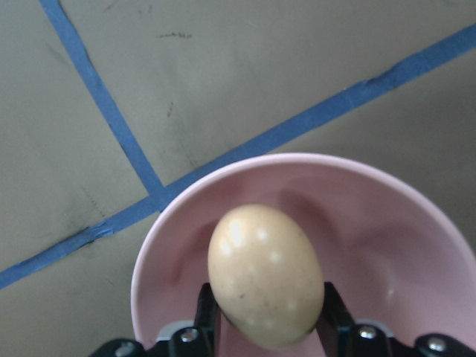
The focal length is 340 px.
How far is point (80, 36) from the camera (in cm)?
18.4
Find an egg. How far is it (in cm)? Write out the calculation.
Position in the image: (265, 271)
Edges: (215, 295), (316, 255)
Apparent size = √((316 − 215)² + (295 − 255)²) = 109 px
Actual size ≈ 4.6 cm
Depth = focal length × actual size / apparent size = 340 × 4.6 / 109 = 14.3 cm
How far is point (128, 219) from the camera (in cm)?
19.9
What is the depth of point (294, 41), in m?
0.163
